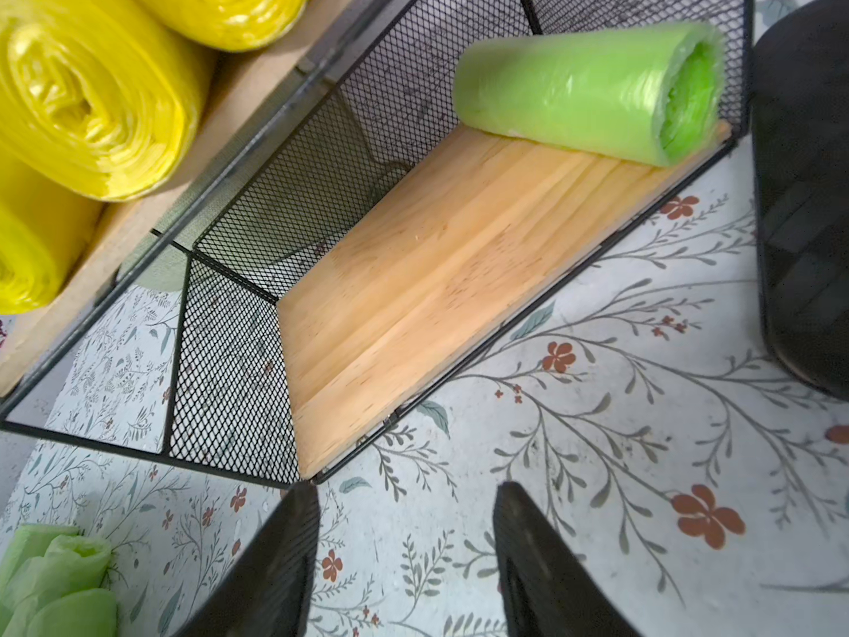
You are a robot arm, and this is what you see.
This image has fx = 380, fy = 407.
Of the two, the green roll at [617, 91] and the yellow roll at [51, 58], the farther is the green roll.
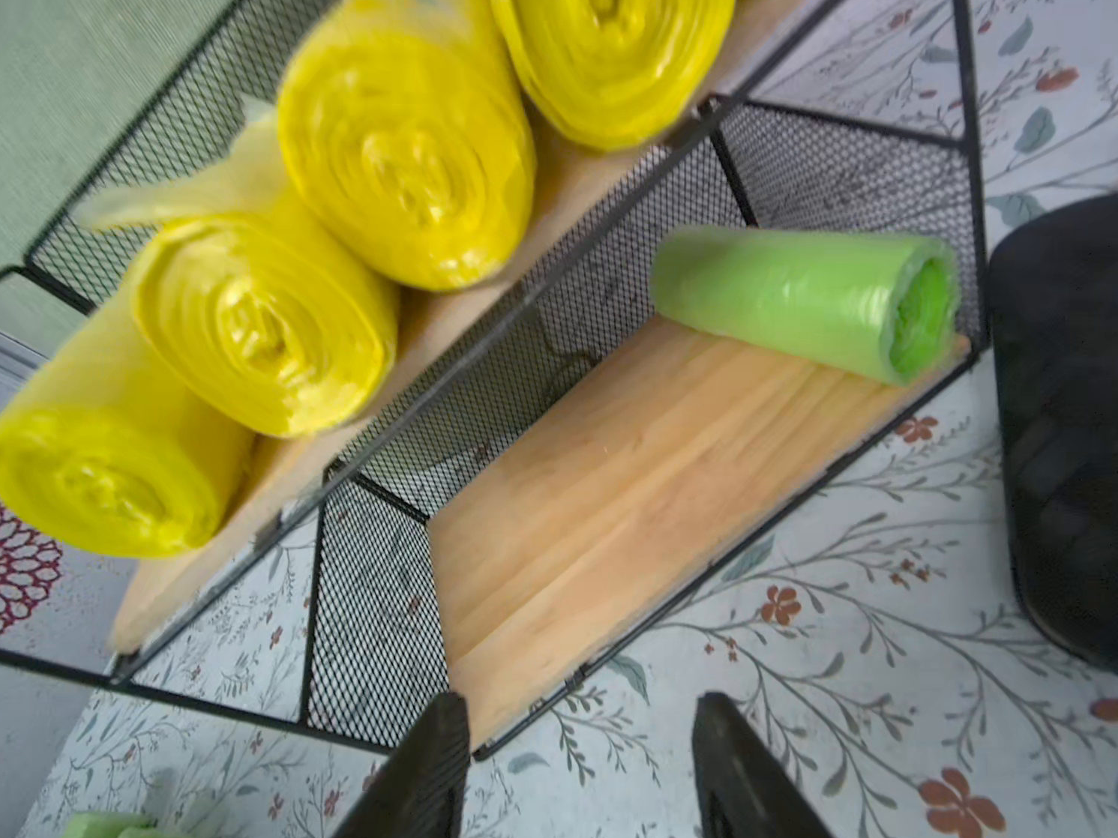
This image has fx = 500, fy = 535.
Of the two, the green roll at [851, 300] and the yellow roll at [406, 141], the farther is the green roll.
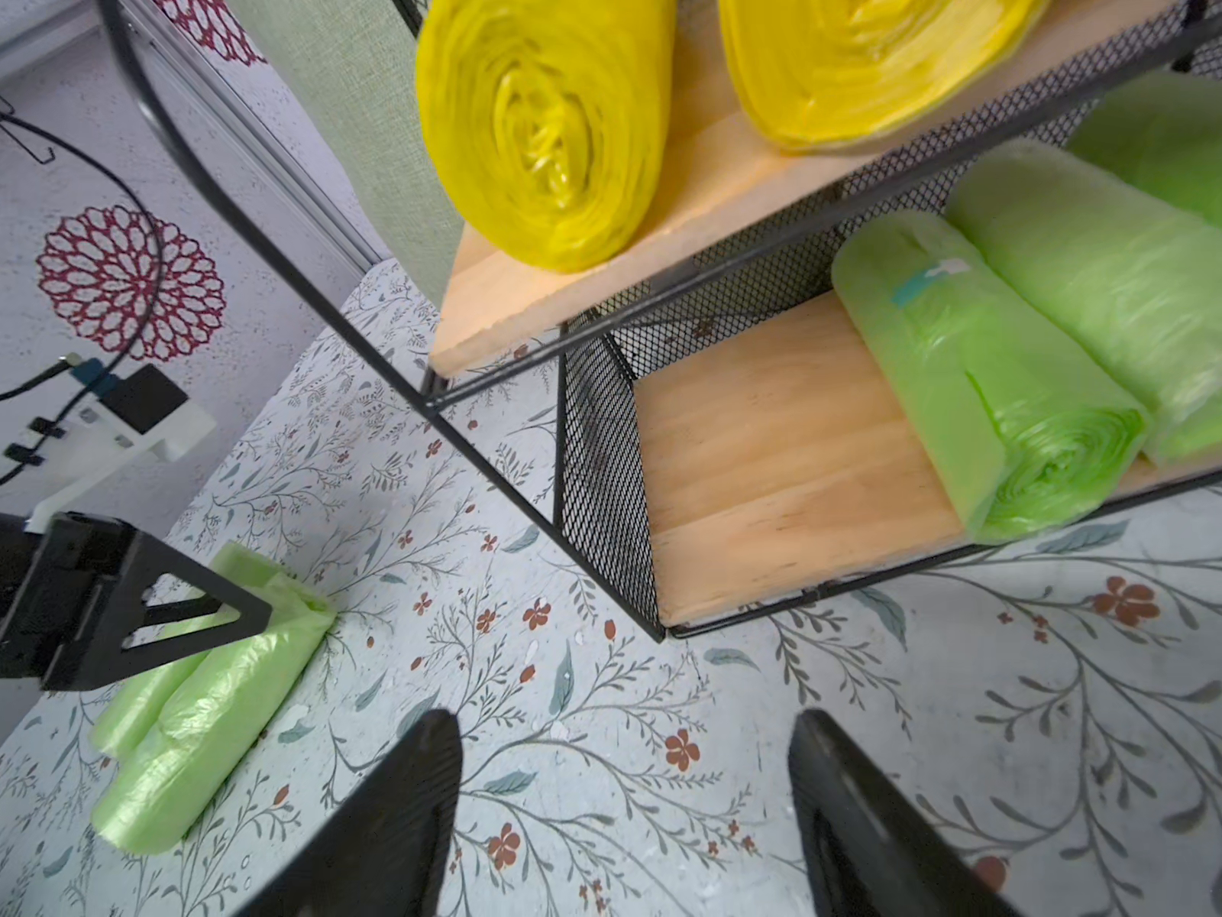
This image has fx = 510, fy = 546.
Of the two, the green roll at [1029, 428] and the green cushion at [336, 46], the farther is the green cushion.
